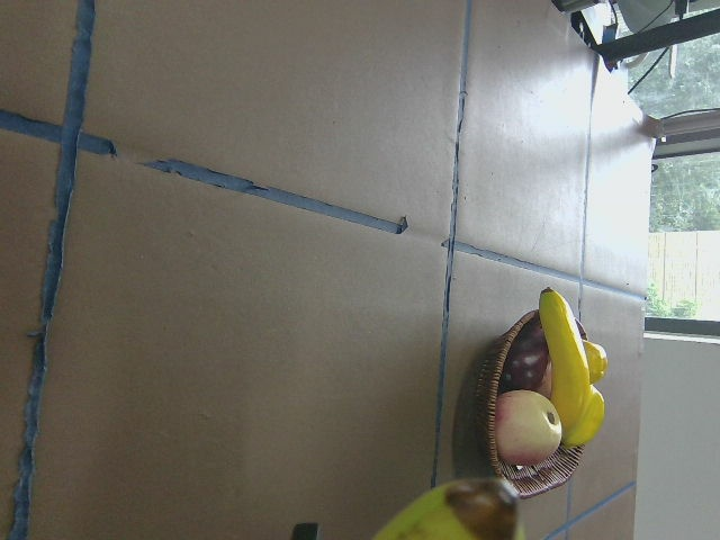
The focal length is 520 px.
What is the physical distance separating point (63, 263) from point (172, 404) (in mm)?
112

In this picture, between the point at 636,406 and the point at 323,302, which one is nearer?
the point at 323,302

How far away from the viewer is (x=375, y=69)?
48.5 cm

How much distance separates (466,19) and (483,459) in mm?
520

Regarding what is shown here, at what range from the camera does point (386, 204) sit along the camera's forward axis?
499 millimetres

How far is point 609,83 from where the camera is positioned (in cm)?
97.1

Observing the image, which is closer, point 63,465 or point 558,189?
point 63,465

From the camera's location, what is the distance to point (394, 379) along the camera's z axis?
1.673 ft

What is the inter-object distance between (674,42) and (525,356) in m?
0.751

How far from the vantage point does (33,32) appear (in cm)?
27.9

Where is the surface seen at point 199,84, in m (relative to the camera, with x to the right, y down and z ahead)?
(-0.108, -0.127, 0.353)

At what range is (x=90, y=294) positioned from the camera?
0.302 m

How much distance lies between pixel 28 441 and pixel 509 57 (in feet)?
2.166

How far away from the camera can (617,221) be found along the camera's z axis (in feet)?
3.315

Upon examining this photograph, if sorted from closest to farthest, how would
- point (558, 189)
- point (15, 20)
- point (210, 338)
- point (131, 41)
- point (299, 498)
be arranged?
1. point (15, 20)
2. point (131, 41)
3. point (210, 338)
4. point (299, 498)
5. point (558, 189)

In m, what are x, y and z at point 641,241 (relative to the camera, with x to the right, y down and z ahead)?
(0.615, -0.069, 1.143)

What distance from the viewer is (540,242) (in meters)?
0.755

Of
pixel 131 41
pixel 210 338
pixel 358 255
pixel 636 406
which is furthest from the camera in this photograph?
pixel 636 406

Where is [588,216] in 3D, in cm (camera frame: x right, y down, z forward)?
(39.1, -9.7, 89.7)

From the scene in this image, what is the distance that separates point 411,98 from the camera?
526mm

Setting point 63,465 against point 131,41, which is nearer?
point 63,465

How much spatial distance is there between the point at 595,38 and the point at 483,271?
0.745 metres

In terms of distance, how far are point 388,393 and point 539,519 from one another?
0.423 m
